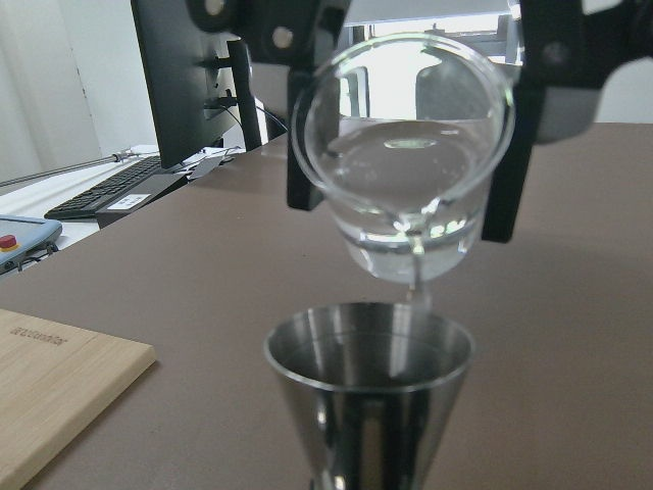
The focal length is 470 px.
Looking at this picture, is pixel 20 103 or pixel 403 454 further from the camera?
pixel 20 103

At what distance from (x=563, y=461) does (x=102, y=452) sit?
0.32m

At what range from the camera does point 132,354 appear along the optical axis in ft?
1.37

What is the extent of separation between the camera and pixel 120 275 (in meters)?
0.59

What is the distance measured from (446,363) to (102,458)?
12.43 inches

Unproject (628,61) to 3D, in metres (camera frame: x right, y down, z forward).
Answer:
(0.082, -0.051, 0.129)

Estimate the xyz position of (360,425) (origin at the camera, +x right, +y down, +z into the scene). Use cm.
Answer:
(0.8, 4.2, 11.2)

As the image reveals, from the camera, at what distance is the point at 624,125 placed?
41.76 inches

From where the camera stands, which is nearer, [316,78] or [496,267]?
[316,78]

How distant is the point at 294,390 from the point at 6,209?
125.6cm

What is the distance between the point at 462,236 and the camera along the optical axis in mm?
146

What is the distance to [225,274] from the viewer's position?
0.57m

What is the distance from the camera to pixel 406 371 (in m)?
0.13

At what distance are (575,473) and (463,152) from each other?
0.904ft

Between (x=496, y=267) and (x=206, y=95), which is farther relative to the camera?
(x=206, y=95)

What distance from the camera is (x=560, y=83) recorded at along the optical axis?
5.23 inches

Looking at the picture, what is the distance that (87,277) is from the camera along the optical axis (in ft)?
1.94

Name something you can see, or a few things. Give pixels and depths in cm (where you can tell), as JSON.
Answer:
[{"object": "thin stream", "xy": [417, 270]}, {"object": "clear glass beaker", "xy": [403, 134]}, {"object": "steel jigger", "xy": [367, 357], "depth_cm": 13.3}]
